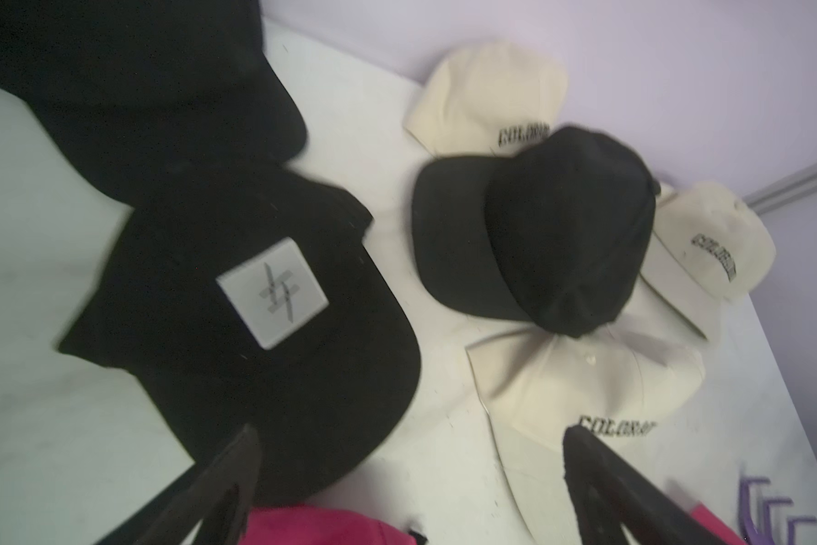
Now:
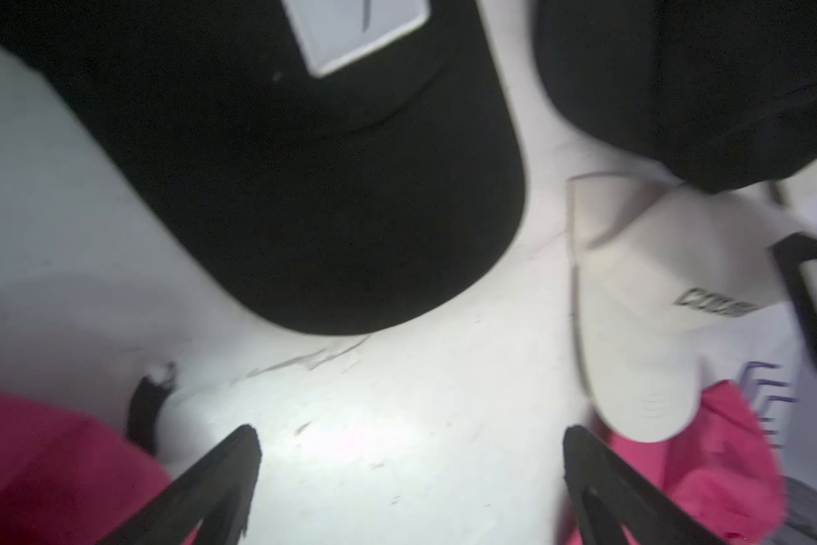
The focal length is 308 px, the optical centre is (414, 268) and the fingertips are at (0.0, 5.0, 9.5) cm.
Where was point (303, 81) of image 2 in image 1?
[259, 353]
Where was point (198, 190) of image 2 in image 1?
[201, 418]
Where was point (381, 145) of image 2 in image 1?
[308, 370]
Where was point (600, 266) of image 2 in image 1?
[505, 410]
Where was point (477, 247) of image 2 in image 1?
[379, 421]
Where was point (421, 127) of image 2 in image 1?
[333, 353]
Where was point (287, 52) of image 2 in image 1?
[250, 342]
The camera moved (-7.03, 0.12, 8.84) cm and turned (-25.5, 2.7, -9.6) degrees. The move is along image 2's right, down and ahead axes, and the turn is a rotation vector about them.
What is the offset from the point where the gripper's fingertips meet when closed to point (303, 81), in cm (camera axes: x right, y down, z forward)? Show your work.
Same point in image 1: (259, 353)
Lens distortion: small, but non-square pixels can throw off triangulation
Estimated depth ≈ 9.7 cm
Right of the camera ≈ -3.5 cm
Down from the camera ≈ -5.5 cm
Offset = (right, down, depth) - fingertips = (-3.5, -5.5, 9.7) - (0.0, 5.0, 9.5) = (-3.5, -10.5, 0.2) cm
Between the fingers? no
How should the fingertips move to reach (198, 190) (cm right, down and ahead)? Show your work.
Same point in image 1: (201, 418)
Lens distortion: small, but non-square pixels can throw off triangulation
Estimated depth ≈ 10.8 cm
Right of the camera = (x - centre x) · depth / focal length = (198 - 414) · 10.8 / 308 = -7.6 cm
Down from the camera = (y - centre y) · depth / focal length = (190 - 268) · 10.8 / 308 = -2.7 cm
Offset = (right, down, depth) - fingertips = (-7.6, -2.7, 10.8) - (0.0, 5.0, 9.5) = (-7.6, -7.7, 1.3) cm
Between the fingers? no
